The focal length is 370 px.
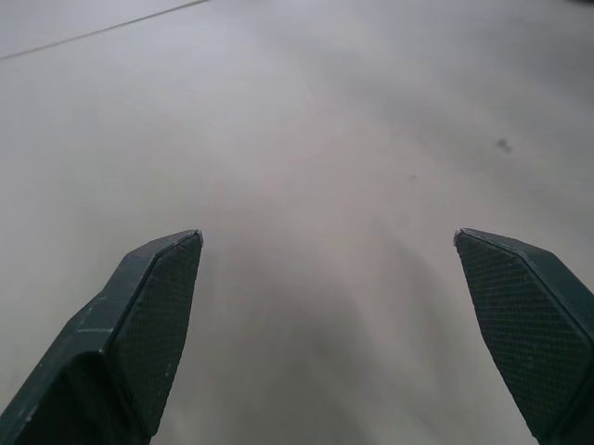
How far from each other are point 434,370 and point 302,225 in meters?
0.062

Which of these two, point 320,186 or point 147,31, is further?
point 147,31

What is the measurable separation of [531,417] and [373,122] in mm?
129

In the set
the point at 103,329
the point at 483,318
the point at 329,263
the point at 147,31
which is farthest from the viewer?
the point at 147,31

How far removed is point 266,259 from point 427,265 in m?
0.053

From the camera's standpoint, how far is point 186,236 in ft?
0.294

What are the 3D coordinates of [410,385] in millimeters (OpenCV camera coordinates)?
(31, 43, 97)

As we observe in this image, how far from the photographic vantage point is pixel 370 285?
0.117m

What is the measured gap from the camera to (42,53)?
0.196 meters

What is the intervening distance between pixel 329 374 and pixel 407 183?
80mm

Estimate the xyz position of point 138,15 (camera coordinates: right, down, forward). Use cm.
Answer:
(-9.7, -13.0, 22.4)

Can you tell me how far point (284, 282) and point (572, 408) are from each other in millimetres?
76

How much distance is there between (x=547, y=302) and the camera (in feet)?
0.212

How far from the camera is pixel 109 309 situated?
61 mm

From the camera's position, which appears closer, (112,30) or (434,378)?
(434,378)

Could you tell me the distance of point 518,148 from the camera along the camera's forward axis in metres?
0.157

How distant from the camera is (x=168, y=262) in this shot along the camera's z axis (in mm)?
77

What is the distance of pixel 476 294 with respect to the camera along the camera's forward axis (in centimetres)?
9.0

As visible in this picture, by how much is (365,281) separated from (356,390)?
0.110 ft

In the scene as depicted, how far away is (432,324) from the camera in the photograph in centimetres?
10.6

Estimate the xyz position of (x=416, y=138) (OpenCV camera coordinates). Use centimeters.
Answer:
(5.2, -3.8, 16.0)

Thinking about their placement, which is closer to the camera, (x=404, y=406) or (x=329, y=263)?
(x=404, y=406)

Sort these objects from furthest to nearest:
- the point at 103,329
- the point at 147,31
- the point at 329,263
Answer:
the point at 147,31
the point at 329,263
the point at 103,329
